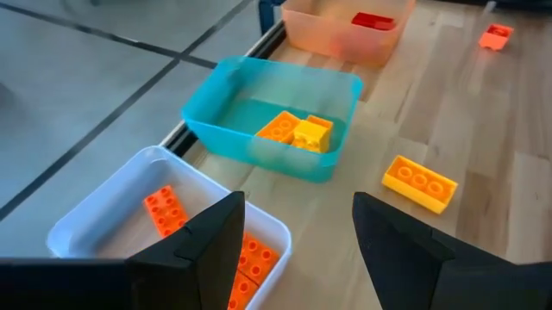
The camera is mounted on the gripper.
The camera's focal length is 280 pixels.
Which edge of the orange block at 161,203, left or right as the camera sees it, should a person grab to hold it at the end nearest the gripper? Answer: Right.
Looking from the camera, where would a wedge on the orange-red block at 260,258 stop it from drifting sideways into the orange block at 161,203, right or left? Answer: Left.
